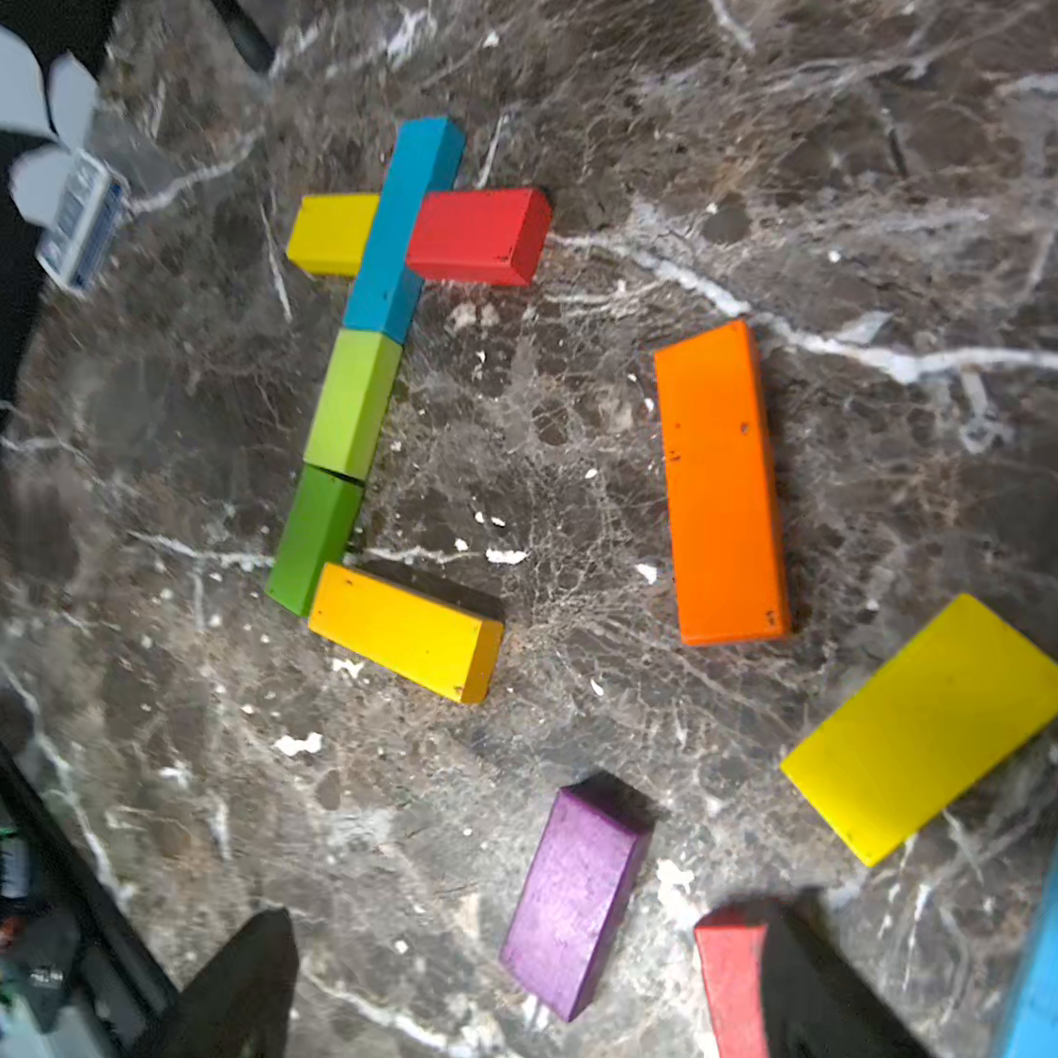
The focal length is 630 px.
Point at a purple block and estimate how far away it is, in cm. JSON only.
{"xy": [572, 898], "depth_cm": 19.5}
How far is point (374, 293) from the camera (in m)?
0.284
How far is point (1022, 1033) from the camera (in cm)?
13.5
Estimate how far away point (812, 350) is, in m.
0.191
